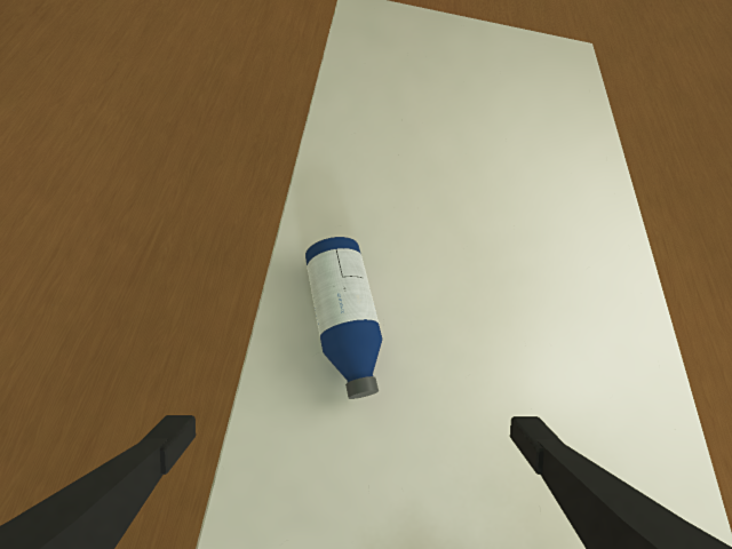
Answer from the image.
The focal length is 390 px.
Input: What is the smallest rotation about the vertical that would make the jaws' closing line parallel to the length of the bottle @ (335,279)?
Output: 77°.
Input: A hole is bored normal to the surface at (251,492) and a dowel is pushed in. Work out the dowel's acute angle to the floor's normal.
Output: 0°.
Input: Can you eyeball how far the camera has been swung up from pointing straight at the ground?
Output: 29°.
